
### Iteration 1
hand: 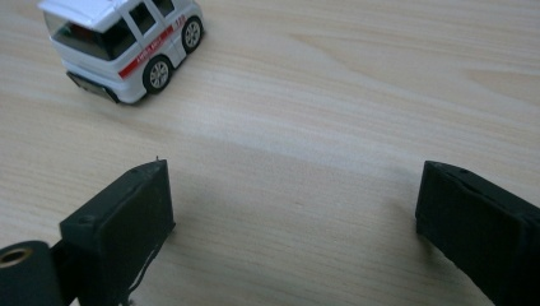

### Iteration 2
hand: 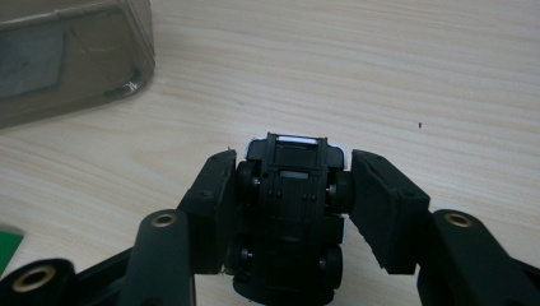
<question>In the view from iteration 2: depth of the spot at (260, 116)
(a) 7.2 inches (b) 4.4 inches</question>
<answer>(a) 7.2 inches</answer>
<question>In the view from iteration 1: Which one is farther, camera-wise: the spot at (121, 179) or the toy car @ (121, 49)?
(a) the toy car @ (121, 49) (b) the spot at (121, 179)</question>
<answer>(a) the toy car @ (121, 49)</answer>
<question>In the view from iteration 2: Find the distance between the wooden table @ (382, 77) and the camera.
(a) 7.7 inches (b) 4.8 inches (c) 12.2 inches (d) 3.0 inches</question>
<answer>(a) 7.7 inches</answer>
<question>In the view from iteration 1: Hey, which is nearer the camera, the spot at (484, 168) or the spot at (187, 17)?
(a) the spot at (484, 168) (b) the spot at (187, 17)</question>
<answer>(a) the spot at (484, 168)</answer>
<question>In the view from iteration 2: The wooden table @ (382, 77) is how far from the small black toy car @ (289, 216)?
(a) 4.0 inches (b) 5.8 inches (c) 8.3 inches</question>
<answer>(b) 5.8 inches</answer>
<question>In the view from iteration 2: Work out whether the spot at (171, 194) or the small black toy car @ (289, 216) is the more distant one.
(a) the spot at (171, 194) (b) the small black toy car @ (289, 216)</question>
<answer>(a) the spot at (171, 194)</answer>
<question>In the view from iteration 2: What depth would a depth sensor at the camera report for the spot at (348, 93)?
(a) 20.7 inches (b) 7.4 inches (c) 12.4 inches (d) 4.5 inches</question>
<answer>(b) 7.4 inches</answer>
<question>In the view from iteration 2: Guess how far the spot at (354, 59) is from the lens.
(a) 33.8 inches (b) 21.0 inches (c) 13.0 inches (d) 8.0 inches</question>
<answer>(d) 8.0 inches</answer>
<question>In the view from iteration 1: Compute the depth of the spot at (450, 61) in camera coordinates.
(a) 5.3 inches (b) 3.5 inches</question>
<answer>(a) 5.3 inches</answer>
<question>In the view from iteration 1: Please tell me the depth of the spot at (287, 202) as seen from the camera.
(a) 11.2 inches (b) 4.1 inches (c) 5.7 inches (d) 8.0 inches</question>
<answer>(b) 4.1 inches</answer>
